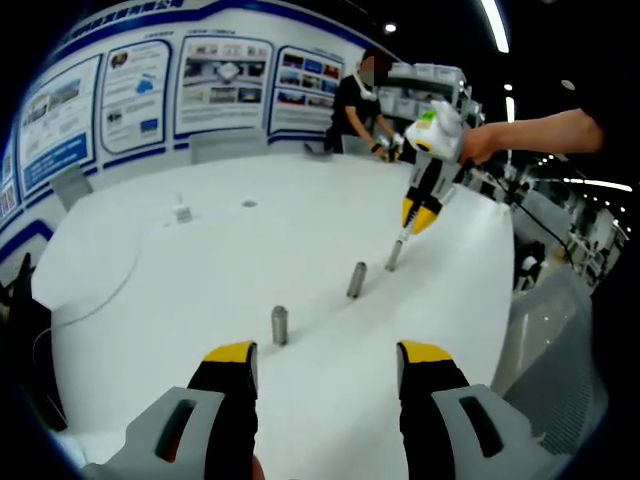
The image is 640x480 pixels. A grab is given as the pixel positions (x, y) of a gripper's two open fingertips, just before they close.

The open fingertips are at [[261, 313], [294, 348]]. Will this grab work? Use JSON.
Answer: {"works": true}

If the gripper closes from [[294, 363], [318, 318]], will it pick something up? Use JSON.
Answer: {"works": false, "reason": "misses"}

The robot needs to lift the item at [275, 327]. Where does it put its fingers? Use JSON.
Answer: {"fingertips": [[262, 328], [297, 328]]}

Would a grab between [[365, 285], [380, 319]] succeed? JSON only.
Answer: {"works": false, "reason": "finger_hits_object"}

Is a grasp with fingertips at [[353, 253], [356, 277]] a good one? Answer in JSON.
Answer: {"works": false, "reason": "finger_hits_object"}

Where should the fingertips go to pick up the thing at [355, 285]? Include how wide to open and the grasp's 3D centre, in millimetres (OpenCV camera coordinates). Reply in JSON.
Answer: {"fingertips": [[343, 288], [367, 275]], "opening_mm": 48, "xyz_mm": [44, 49, 278]}

